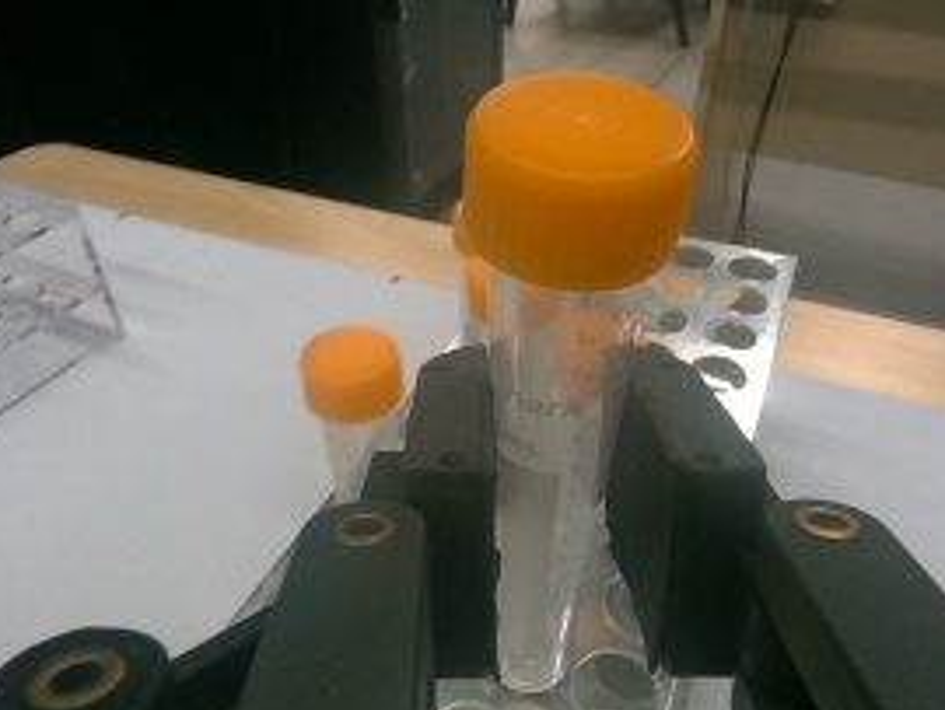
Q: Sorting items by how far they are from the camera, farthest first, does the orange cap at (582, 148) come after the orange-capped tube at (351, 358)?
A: yes
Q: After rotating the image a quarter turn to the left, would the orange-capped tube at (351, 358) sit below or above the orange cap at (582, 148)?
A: below
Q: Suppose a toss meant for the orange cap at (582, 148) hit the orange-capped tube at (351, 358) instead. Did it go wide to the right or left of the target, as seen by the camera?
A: left
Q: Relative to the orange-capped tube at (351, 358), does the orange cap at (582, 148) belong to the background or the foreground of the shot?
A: the foreground
